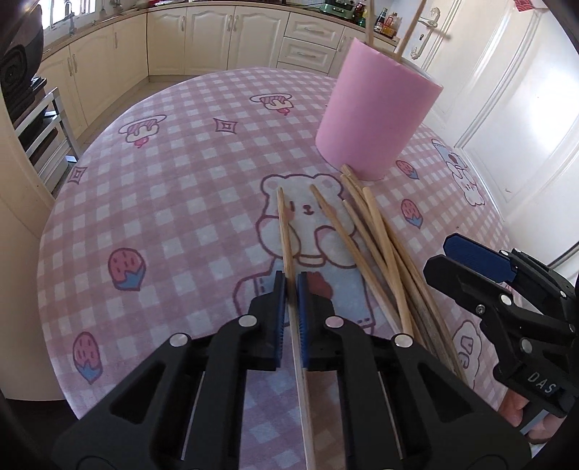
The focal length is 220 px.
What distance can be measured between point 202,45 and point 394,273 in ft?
6.533

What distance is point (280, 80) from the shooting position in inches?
10.83

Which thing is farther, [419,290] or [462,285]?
[419,290]

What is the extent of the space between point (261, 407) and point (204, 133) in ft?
0.692

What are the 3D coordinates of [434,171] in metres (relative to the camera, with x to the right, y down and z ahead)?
(0.187, -0.067, 0.244)

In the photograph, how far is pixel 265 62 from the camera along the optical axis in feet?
4.652

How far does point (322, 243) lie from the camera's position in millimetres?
148

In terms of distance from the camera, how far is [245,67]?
4.780 ft

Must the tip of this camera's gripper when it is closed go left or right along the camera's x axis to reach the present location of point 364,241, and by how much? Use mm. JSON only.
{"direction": "right", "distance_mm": 54}

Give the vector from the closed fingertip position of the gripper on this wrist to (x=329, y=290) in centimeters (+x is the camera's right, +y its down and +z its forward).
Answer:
(2.4, 0.7, 0.1)

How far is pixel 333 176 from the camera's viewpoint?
18.6 centimetres

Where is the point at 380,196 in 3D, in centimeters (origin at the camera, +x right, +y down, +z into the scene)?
(7.9, -2.3, 18.8)

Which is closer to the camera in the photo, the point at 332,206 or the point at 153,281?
the point at 153,281

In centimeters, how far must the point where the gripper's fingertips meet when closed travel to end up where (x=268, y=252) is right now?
2.3

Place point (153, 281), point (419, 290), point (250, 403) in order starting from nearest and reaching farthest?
point (250, 403) → point (153, 281) → point (419, 290)

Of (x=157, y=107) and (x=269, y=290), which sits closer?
(x=269, y=290)

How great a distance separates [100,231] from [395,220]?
0.231 meters

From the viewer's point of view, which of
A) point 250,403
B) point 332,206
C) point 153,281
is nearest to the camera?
point 250,403

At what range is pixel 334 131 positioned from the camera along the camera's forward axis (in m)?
0.174

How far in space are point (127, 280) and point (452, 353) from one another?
223mm

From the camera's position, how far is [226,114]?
0.204m

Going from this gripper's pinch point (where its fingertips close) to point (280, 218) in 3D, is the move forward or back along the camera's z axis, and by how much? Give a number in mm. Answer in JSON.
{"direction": "forward", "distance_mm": 19}

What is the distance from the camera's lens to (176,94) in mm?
213

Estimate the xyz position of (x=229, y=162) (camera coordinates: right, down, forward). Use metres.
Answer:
(-0.049, -0.048, 0.169)

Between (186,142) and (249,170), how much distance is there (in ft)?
0.214

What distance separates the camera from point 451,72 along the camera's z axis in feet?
1.343

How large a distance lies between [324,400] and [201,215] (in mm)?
137
